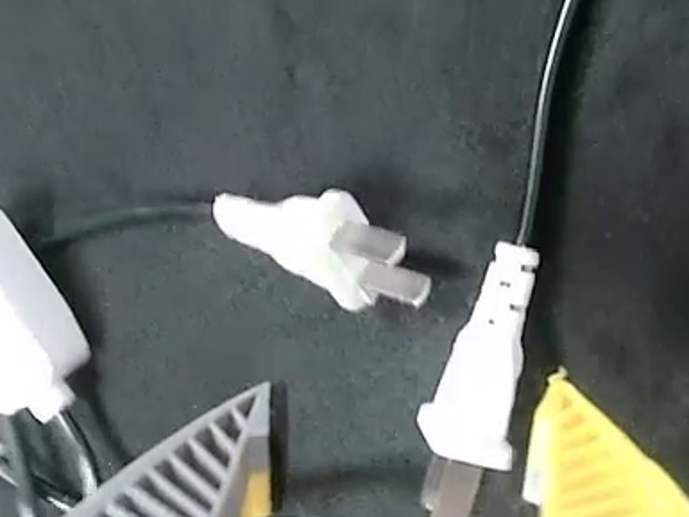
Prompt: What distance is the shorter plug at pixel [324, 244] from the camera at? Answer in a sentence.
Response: Looking through the camera, the shorter plug at pixel [324, 244] is about 6 inches away.

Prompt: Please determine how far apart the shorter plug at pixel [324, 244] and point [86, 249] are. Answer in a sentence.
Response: Going straight from the shorter plug at pixel [324, 244] to point [86, 249] covers 3 inches.

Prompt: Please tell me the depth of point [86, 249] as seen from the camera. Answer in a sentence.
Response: From the viewpoint of this photo, point [86, 249] is 8 inches away.

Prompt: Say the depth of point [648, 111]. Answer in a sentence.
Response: Looking through the camera, point [648, 111] is about 5 inches away.

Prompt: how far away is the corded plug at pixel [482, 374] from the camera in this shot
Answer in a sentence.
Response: The depth at the corded plug at pixel [482, 374] is 5 inches.

